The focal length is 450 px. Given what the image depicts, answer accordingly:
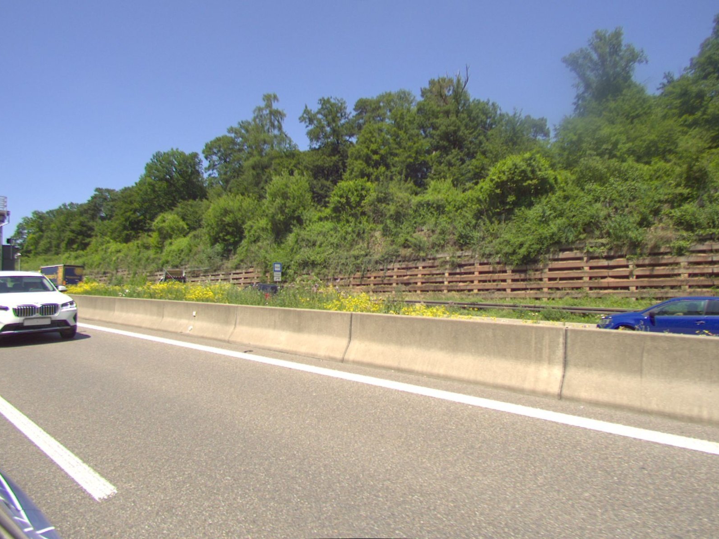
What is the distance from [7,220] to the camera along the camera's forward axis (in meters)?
32.2

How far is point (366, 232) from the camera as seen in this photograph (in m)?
39.5

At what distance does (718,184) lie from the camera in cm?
2327

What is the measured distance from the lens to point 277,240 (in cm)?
4778

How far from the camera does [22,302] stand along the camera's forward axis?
37.5ft

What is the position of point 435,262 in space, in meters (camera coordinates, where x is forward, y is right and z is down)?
(33.66, 5.75, -0.47)

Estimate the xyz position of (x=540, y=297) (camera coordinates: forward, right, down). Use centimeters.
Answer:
(2802, 1138, 171)

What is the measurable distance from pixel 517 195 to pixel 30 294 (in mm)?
27297

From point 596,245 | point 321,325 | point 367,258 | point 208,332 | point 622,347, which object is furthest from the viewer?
point 367,258

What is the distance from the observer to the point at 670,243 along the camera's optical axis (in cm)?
2396

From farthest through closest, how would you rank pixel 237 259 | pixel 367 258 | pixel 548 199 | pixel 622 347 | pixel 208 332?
1. pixel 237 259
2. pixel 367 258
3. pixel 548 199
4. pixel 208 332
5. pixel 622 347

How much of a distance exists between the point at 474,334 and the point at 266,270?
43.0m

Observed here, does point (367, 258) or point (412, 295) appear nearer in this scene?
point (412, 295)

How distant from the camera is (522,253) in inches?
1147

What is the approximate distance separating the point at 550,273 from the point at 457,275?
6.72m

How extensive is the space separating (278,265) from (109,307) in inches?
1057

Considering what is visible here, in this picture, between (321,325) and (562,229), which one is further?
(562,229)

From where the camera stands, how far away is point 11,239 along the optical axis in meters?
33.0

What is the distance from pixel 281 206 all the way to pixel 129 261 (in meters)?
40.8

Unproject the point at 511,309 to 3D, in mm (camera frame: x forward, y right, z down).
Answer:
(24905, 8456, 2153)

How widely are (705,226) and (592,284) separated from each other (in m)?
6.08

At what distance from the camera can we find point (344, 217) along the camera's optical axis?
41430 mm

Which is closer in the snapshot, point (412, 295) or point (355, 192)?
point (412, 295)
